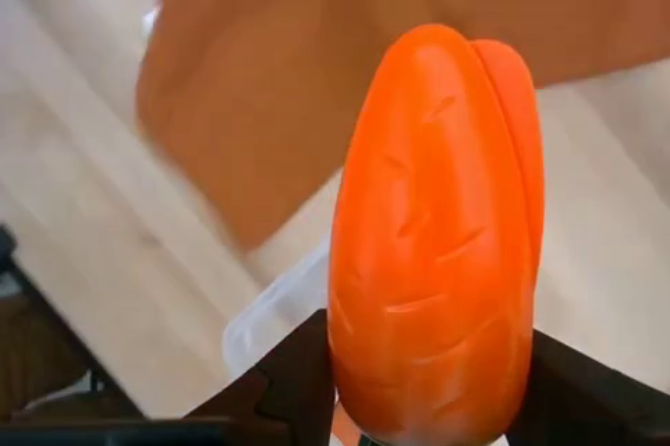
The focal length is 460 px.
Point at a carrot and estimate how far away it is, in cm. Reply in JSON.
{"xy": [433, 239], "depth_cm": 6.4}
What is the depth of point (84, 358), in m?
0.43
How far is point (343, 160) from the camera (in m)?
0.30
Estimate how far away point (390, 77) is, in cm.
6.6
